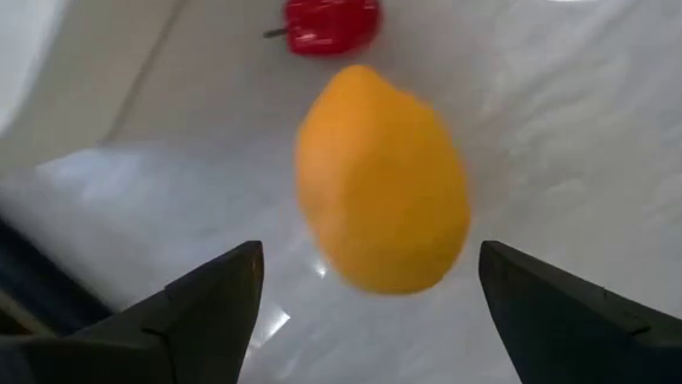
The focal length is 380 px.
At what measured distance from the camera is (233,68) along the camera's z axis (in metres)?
0.16

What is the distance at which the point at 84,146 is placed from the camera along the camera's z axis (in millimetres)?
162

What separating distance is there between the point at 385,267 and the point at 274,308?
0.09 metres

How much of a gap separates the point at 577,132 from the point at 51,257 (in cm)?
25.8

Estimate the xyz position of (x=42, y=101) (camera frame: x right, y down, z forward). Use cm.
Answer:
(-9.6, -2.9, 12.2)

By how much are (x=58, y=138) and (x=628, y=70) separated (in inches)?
8.30

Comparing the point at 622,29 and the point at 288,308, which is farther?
the point at 288,308

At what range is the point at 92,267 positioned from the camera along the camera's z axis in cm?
20.0

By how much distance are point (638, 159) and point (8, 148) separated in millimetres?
222

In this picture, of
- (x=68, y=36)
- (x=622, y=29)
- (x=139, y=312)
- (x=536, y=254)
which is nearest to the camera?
(x=139, y=312)

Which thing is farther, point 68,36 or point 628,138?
point 628,138

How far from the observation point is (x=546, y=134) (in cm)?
14.7

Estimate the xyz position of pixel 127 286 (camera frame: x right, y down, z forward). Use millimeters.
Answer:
(-112, 49, 199)

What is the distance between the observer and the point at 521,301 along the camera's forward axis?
86 mm

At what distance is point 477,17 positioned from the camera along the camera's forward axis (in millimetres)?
141

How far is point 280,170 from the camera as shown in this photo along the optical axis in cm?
16.9

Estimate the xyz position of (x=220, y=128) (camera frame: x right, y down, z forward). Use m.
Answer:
(-0.053, -0.028, 0.169)

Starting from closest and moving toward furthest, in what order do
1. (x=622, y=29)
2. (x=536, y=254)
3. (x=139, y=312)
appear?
(x=139, y=312)
(x=622, y=29)
(x=536, y=254)

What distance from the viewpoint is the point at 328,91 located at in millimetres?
123

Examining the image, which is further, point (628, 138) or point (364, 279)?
point (628, 138)

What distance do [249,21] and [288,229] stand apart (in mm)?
89

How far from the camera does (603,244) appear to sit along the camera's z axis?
15.3 centimetres

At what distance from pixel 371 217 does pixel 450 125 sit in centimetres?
6.4
